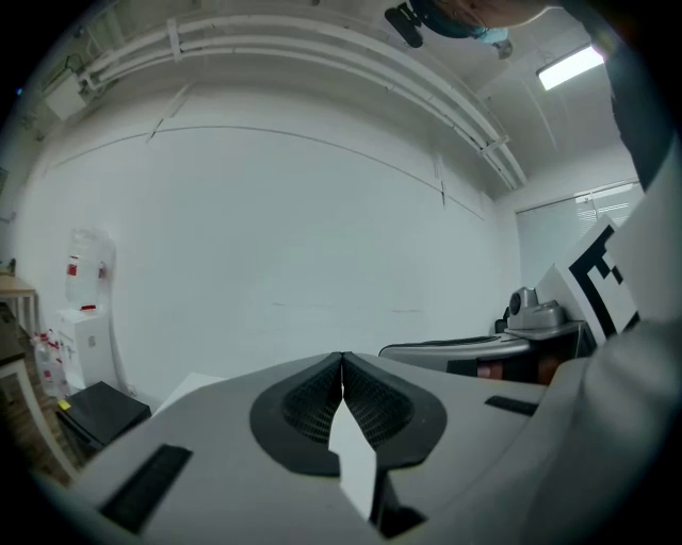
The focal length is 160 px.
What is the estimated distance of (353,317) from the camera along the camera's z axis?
93.3 centimetres

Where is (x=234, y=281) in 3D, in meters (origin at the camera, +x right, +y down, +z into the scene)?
(-0.545, 0.045, 0.744)

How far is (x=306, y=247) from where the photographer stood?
0.873 metres

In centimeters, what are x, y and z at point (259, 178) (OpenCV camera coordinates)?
(-47.0, -55.2, 79.8)

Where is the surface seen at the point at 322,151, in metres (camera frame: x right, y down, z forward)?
(-0.122, -0.821, 0.930)

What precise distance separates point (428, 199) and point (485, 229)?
1.070 meters

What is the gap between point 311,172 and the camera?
2.955 ft

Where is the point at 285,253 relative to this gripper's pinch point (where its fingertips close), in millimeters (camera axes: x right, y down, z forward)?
(-306, -156, 725)

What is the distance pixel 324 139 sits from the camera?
937 millimetres

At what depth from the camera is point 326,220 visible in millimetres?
919

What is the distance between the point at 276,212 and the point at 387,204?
745 mm

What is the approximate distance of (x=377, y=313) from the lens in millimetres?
987

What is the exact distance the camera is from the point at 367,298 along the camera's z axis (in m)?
0.971

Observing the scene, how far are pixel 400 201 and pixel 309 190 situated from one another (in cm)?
67.2

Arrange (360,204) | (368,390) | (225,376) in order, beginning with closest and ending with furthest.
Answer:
(368,390), (225,376), (360,204)

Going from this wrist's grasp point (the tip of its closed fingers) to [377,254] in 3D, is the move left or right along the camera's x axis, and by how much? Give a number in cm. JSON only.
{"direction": "right", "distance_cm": 23.2}

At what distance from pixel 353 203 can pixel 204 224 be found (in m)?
0.886

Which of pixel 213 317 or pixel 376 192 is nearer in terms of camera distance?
pixel 213 317

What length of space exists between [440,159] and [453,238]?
925 mm

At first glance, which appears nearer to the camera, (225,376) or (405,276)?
(225,376)

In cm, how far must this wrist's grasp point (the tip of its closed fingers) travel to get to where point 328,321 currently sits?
81.0

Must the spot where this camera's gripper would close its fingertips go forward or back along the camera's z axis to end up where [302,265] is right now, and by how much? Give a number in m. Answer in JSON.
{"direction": "forward", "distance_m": 0.750}

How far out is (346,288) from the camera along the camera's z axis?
3.065 feet

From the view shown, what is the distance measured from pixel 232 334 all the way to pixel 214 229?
22.38 inches

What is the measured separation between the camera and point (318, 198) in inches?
35.74

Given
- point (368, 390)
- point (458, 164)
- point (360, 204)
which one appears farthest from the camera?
point (458, 164)

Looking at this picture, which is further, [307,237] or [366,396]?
[307,237]
